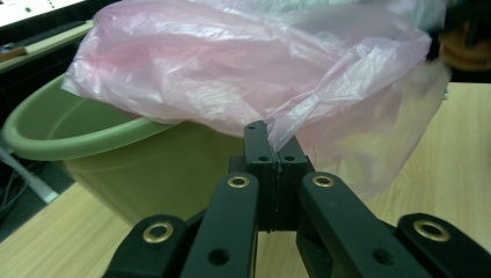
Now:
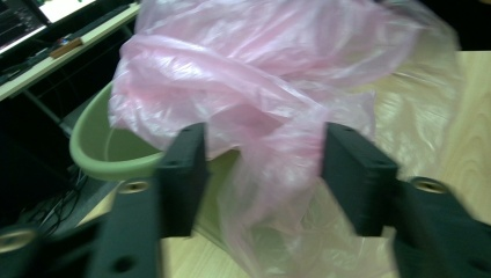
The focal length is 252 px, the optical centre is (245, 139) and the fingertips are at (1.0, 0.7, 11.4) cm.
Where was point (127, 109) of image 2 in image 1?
[92, 75]
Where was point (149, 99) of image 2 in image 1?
[115, 64]
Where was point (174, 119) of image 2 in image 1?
[138, 84]
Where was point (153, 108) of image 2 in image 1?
[118, 73]
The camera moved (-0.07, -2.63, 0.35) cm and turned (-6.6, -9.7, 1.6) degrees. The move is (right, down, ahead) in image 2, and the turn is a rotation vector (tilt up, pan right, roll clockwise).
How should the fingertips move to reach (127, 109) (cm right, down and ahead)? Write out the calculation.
In image 1: (92, 75)
Lens distortion: small
Corrected for the turn = (92, 75) rotated by (6.6, 9.7, -1.6) degrees = (139, 53)
Parallax in y = 53 - 109 = -56 px
Pixels from centre = 53 - 139 = -86 px
Depth = (focal length * move down - pixels from centre * move ahead) / parallax = (252 * (-2.63) - (-86) * 0.35) / (-56) = (-662.76 - (-30.1)) / (-56) = -632.66 / (-56) = 11.3 cm
Right of the camera = (x - centre x) * depth / focal length = (127 - 245) * 11.3 / 252 = -5.3 cm
Down from the camera = (y - centre y) * depth / focal length = (109 - 139) * 11.3 / 252 = -1.3 cm
From the fingertips = (right, down, depth) - fingertips = (-5.3, -1.3, 11.3) - (1.0, 0.7, 11.4) = (-6.3, -2.0, -0.1) cm
Would closing now pinch that exact spot? no
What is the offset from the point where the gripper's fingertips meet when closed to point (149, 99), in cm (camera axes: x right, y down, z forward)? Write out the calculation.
In image 1: (115, 64)
Lens distortion: small
Corrected for the turn = (115, 64) rotated by (6.6, 9.7, -1.6) degrees = (159, 41)
Parallax in y = 41 - 99 = -58 px
Pixels from centre = 41 - 139 = -98 px
Depth = (focal length * move down - pixels from centre * move ahead) / parallax = (252 * (-2.63) - (-98) * 0.35) / (-58) = (-662.76 - (-34.3)) / (-58) = -628.46 / (-58) = 10.8 cm
Right of the camera = (x - centre x) * depth / focal length = (149 - 245) * 10.8 / 252 = -4.1 cm
Down from the camera = (y - centre y) * depth / focal length = (99 - 139) * 10.8 / 252 = -1.7 cm
From the fingertips = (right, down, depth) - fingertips = (-4.1, -1.7, 10.8) - (1.0, 0.7, 11.4) = (-5.1, -2.4, -0.6) cm
Would closing now pinch that exact spot? no
